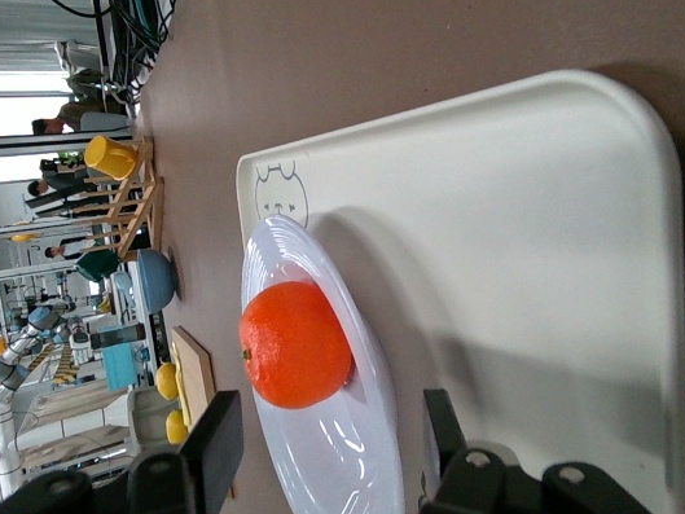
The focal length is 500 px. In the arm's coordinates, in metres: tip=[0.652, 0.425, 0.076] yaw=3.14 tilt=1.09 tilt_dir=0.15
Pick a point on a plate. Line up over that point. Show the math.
Plate: pixel (336, 471)
Going straight down, the gripper lands at: (496, 355)
Gap right in the image ≈ -0.135 m
Gap up in the image ≈ -0.150 m
Image right, in the arm's axes = (cos(yaw), sin(yaw)) = (cos(3.14), sin(3.14)) = (-1.000, 0.002)
Image up, in the arm's axes = (-sin(yaw), cos(yaw)) = (-0.002, -1.000)
Move = gap right × image right + gap up × image up = -0.135 × (-1.000, 0.002) + (-0.150) × (-0.002, -1.000) = (0.135, 0.150) m
Target = tip + move = (0.652, 0.425) + (0.135, 0.150) = (0.787, 0.575) m
Length of the move = √(0.135² + 0.150²) = 0.202 m
Lined up before moving (within 0.02 m)? 0.202 ≥ 0.02, so no
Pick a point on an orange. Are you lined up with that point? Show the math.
Orange: pixel (294, 345)
Going straight down, the gripper lands at: (496, 355)
Gap right in the image ≈ -0.099 m
Gap up in the image ≈ -0.027 m
Image right, in the arm's axes = (cos(yaw), sin(yaw)) = (cos(3.14), sin(3.14)) = (-1.000, 0.002)
Image up, in the arm's axes = (-sin(yaw), cos(yaw)) = (-0.002, -1.000)
Move = gap right × image right + gap up × image up = -0.099 × (-1.000, 0.002) + (-0.027) × (-0.002, -1.000) = (0.099, 0.027) m
Target = tip + move = (0.652, 0.425) + (0.099, 0.027) = (0.751, 0.452) m
Length of the move = √(0.099² + 0.027²) = 0.103 m
Lined up (within 0.02 m)? 0.103 ≥ 0.02, so no
